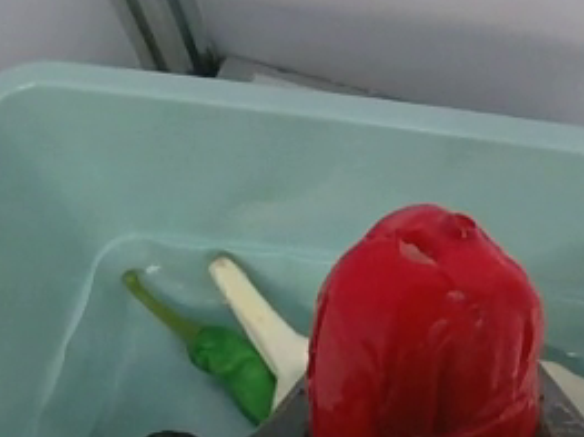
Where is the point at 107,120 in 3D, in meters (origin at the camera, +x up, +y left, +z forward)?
(0.036, 0.067, 0.341)

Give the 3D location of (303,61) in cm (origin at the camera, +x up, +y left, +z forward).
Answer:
(9.0, -0.8, 50.7)

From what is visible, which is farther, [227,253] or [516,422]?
[227,253]

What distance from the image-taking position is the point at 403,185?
0.329 m

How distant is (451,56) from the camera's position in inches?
17.56

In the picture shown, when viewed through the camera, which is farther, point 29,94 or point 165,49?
point 165,49

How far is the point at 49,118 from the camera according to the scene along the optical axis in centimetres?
34.3

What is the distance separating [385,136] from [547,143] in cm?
5.7

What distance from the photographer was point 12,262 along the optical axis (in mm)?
354

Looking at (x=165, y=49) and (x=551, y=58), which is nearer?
(x=551, y=58)

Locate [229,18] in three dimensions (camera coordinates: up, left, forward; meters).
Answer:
(0.110, 0.033, 0.501)

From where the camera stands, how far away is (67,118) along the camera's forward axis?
0.343 meters

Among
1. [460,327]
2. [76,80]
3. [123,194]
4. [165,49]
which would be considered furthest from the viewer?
[165,49]

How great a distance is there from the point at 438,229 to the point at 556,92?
0.367 meters

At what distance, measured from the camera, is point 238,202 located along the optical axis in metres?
0.371

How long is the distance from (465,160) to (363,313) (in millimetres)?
223

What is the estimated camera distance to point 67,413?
0.394 meters

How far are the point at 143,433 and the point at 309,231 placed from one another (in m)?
0.123

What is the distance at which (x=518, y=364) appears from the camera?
9.5cm

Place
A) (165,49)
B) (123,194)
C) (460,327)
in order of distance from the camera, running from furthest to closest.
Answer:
(165,49) → (123,194) → (460,327)

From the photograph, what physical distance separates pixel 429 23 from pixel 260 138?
0.486ft

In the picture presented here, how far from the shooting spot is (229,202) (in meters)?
0.372

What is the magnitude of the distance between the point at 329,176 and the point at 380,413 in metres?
0.247
